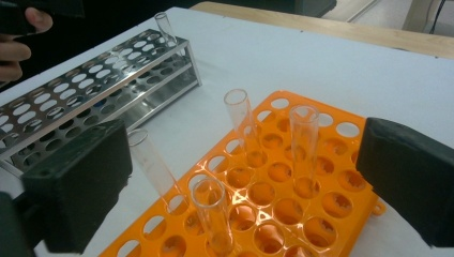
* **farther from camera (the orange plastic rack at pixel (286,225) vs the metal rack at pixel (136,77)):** The metal rack.
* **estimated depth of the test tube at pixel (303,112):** 0.128 m.
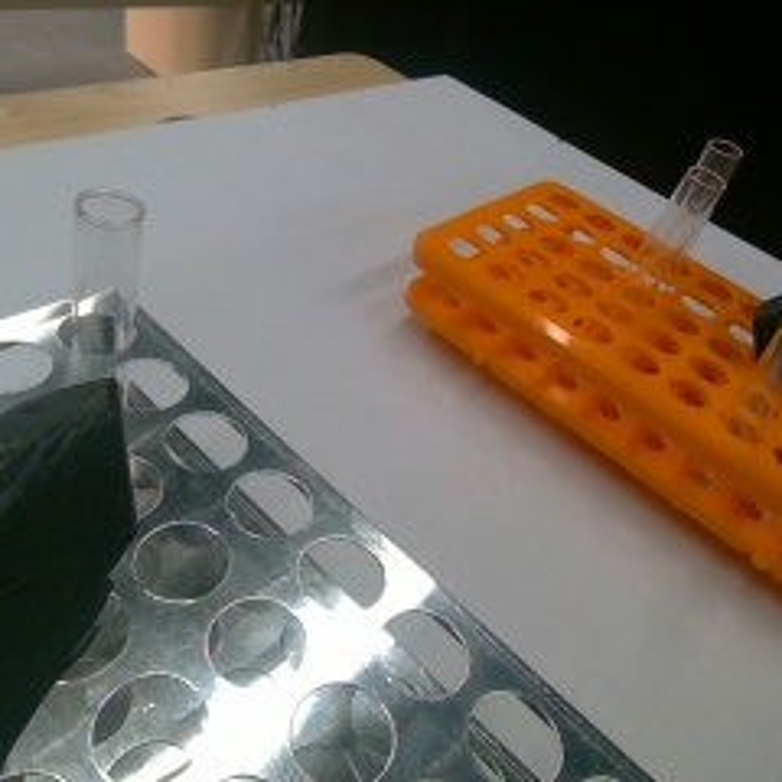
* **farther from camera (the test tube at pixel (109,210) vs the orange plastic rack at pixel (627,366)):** The orange plastic rack.
